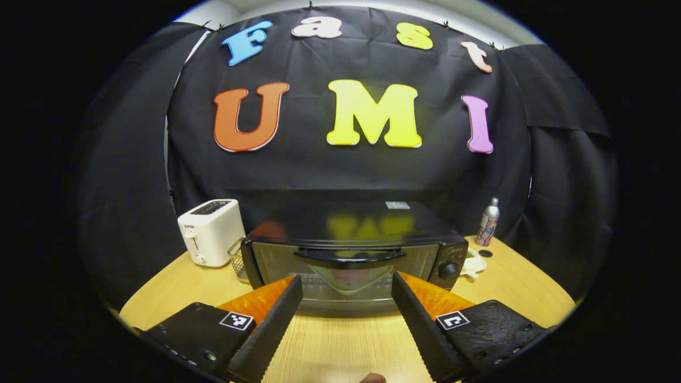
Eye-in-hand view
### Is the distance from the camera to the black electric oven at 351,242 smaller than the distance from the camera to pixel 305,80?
Yes.

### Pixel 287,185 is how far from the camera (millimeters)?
Roughly 599 mm.

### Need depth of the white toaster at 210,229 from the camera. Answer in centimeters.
Roughly 34.6 cm.

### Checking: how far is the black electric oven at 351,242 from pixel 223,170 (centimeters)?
Roughly 59.3 cm.

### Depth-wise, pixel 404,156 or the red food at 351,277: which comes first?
The red food at 351,277.

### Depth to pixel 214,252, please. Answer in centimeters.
Roughly 35.6 cm.

